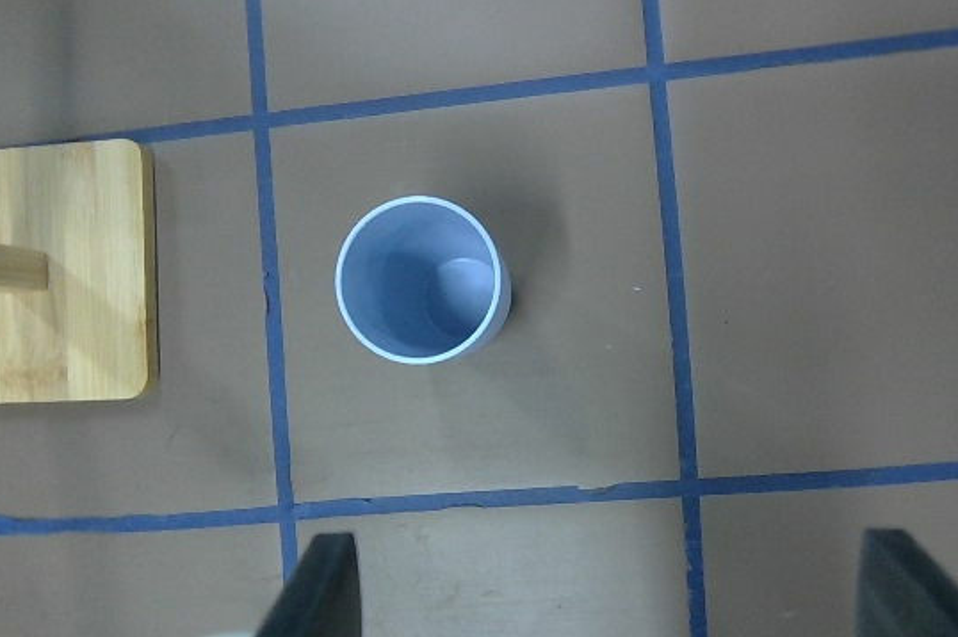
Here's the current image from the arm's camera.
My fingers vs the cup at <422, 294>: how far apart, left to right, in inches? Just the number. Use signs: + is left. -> 3.6
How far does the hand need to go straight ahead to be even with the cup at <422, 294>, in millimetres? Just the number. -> 331
